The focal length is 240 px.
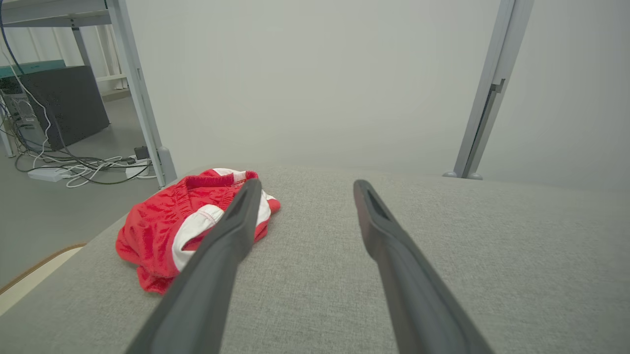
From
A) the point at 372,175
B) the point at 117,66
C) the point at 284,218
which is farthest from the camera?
the point at 117,66

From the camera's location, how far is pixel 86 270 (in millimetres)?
248

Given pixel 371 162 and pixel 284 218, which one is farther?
pixel 371 162

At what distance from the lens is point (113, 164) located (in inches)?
47.34

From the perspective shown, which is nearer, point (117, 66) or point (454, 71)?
point (454, 71)

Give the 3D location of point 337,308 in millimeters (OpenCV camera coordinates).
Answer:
(19, 117, 204)

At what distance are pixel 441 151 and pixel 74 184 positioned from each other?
1555mm

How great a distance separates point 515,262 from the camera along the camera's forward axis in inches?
9.46

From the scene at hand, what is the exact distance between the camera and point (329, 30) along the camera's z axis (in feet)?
1.949

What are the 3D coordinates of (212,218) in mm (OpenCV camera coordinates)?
(-92, 42, 214)

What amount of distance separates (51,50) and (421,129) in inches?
128.56

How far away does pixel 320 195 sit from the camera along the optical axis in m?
0.359

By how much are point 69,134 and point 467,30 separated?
2.101 meters

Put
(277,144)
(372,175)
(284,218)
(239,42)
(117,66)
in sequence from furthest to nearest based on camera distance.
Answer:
(117,66), (277,144), (239,42), (372,175), (284,218)

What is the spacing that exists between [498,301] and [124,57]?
1.045 m

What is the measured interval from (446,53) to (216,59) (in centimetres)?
61.2

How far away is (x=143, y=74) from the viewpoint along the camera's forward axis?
74.5cm

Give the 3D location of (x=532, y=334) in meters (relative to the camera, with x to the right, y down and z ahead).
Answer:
(0.171, 0.129, 0.179)

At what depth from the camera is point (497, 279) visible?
224 mm

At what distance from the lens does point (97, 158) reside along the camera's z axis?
1.296 m

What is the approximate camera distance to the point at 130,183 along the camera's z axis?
42.83 inches

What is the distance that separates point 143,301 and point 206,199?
0.120 meters

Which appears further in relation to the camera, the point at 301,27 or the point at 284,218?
the point at 301,27
